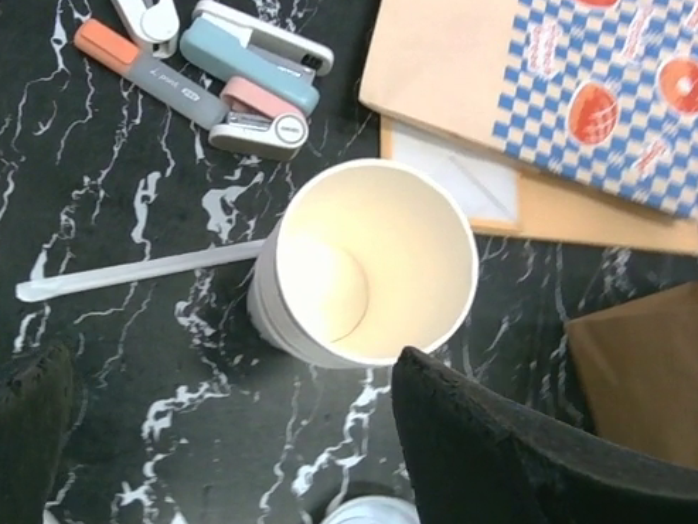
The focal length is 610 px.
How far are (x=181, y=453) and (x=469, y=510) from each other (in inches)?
12.77

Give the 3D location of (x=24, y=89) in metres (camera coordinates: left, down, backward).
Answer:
(0.224, -0.121, -0.396)

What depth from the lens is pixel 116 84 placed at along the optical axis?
0.42 meters

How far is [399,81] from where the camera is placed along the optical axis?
0.46 metres

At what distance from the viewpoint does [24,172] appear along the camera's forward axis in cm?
38.7

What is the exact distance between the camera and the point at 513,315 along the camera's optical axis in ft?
1.58

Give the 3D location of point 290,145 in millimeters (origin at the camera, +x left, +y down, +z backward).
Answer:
(41, -80, -422)

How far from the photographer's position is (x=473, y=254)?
0.904 ft

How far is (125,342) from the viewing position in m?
0.39

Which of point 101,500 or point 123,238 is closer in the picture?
point 101,500

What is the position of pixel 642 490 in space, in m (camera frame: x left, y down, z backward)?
(-0.028, 0.022, -0.064)

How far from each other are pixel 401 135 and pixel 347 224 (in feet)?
0.53

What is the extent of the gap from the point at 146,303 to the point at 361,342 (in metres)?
0.16

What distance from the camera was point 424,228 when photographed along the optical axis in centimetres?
29.9

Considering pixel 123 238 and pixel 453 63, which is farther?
pixel 453 63

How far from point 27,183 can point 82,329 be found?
0.351 feet

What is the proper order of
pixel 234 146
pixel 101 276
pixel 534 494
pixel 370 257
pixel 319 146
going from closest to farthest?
pixel 534 494
pixel 370 257
pixel 101 276
pixel 234 146
pixel 319 146

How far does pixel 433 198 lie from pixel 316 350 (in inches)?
3.34

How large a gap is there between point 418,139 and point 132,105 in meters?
0.21

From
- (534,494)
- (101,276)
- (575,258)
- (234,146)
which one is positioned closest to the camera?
(534,494)

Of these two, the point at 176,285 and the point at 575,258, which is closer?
the point at 176,285

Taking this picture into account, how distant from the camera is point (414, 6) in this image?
0.47m

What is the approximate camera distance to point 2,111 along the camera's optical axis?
1.276 ft
